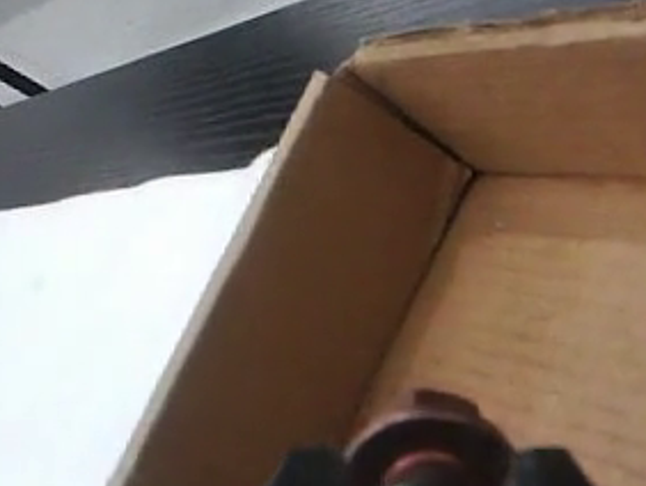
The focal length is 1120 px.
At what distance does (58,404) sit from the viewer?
353 mm

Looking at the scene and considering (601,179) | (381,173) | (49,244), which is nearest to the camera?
(601,179)

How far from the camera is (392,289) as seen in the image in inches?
8.98

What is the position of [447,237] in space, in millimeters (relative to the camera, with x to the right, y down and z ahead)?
(26, -1, 233)

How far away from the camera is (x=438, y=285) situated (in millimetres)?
228

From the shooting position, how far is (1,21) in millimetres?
4558

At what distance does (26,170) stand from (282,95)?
197 millimetres

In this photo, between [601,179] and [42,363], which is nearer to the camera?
[601,179]

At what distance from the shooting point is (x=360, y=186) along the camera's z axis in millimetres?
224

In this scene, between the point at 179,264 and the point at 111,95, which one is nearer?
the point at 179,264

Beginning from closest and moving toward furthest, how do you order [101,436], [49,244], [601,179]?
[601,179], [101,436], [49,244]

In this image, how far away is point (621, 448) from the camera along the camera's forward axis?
17.4 cm

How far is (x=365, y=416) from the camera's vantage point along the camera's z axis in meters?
0.224

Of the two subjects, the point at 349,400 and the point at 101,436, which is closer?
the point at 349,400

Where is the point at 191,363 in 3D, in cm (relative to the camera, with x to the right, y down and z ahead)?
(-2.4, 2.2, 21.1)

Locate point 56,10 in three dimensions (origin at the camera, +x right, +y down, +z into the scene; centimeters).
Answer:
(-92.7, -81.5, 402.9)

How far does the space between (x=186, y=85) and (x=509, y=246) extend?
0.216m

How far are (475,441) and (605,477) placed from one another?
7.2cm

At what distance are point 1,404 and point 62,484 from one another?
74mm

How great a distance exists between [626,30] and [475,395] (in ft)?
0.247

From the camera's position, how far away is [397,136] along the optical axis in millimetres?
227

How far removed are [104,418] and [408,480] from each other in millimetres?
230

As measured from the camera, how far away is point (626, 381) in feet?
0.590
